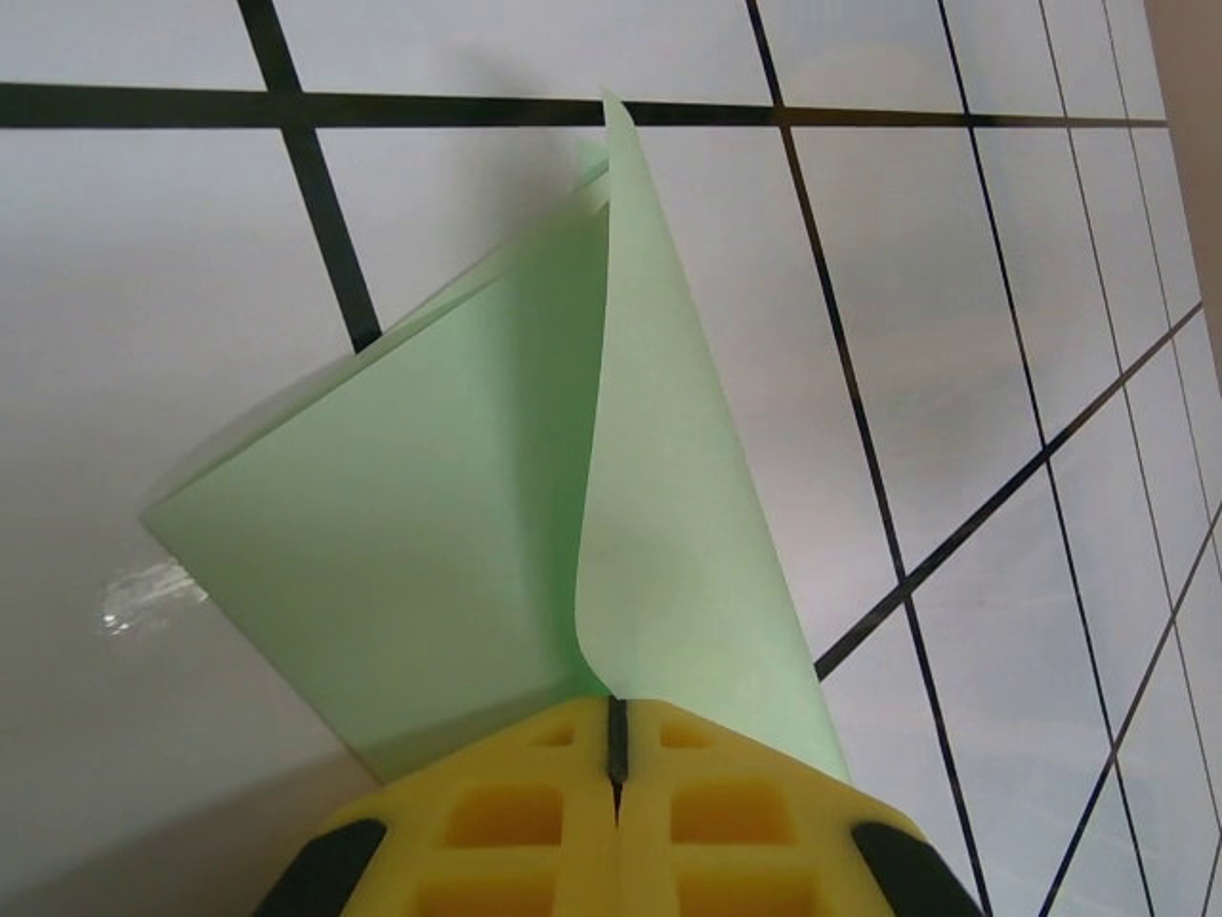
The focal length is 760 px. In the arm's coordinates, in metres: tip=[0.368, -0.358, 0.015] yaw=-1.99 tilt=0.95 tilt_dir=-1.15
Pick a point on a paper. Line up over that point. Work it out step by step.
Paper: pixel (516, 482)
Going straight down, the gripper lands at: (581, 731)
Offset right in the picture ≈ -0.013 m
Offset up in the picture ≈ 0.031 m
Picture right, in the arm's axes = (cos(yaw), sin(yaw)) = (cos(-1.99), sin(-1.99)) = (-0.407, -0.913)
Picture up, in the arm's axes = (-sin(yaw), cos(yaw)) = (0.913, -0.407)
Move = offset right · picture right + offset up · picture up = -0.013 · (-0.407, -0.913) + 0.031 · (0.913, -0.407) = (0.034, -0.001) m
Target = tip + move = (0.368, -0.358) + (0.034, -0.001) = (0.402, -0.359) m
Distance to move = √(0.034² + (-0.001)²) = 0.034 m
Lined up before the move (within 0.02 m)? 0.034 ≥ 0.02, so no
